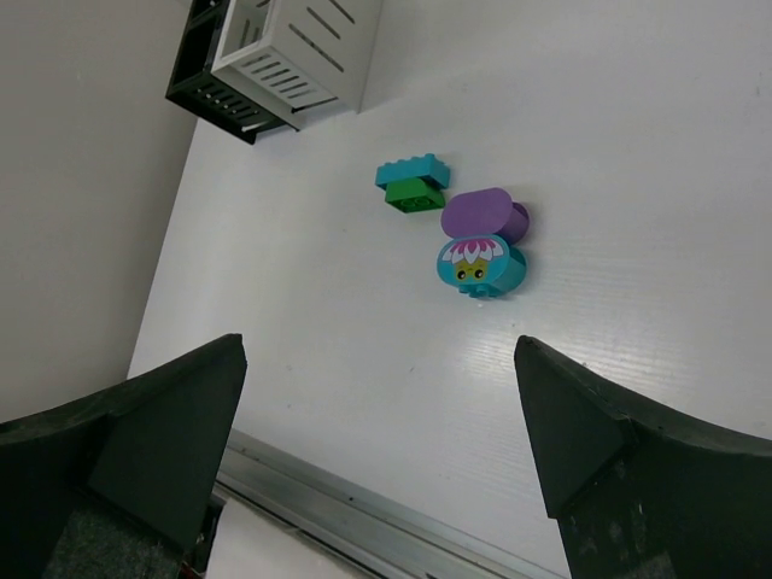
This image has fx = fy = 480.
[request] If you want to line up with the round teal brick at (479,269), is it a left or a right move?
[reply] right
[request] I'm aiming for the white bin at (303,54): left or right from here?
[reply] left
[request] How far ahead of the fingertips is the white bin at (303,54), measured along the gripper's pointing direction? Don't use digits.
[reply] forty-one centimetres
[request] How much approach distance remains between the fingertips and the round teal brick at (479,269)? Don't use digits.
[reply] sixteen centimetres
